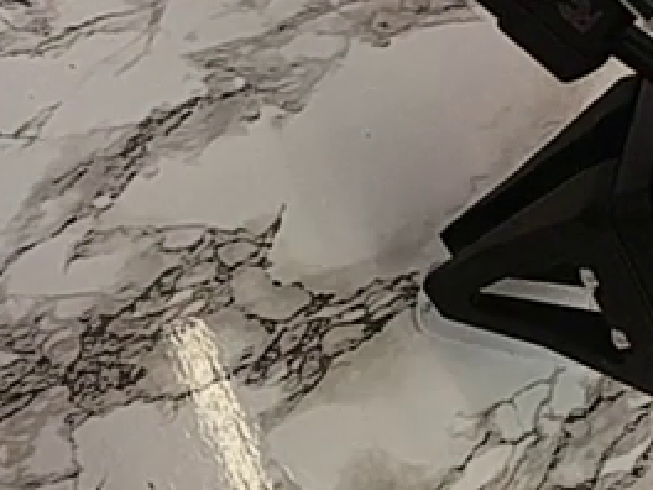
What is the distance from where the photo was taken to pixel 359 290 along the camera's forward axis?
269mm

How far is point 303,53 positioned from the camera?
306mm

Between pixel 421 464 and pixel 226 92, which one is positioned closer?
pixel 421 464

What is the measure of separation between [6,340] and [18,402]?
0.80 inches

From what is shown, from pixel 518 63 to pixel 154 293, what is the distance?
16.5cm

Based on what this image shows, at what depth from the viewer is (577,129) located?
21.6cm

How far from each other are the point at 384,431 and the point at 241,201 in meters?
0.089

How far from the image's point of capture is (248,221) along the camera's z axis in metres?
0.275

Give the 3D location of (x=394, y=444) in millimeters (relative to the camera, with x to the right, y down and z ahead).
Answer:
(20, 61, 249)

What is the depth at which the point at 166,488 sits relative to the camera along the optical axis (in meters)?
0.236

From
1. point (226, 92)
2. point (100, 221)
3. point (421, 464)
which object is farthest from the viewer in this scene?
point (226, 92)

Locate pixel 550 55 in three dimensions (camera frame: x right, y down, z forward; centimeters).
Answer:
(4.5, -3.9, 16.4)

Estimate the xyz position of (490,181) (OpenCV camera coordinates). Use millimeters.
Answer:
(58, -23, 292)

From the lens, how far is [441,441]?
25.0 cm

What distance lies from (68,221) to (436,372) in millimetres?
129

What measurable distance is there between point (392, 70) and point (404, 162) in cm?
4.0

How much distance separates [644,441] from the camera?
25.6 centimetres

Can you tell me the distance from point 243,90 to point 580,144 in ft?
0.431

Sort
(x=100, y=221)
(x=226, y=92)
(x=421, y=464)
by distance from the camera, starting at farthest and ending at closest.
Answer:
(x=226, y=92), (x=100, y=221), (x=421, y=464)

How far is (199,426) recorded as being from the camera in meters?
0.244

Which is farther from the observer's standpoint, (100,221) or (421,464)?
(100,221)

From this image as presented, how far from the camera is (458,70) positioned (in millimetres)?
312
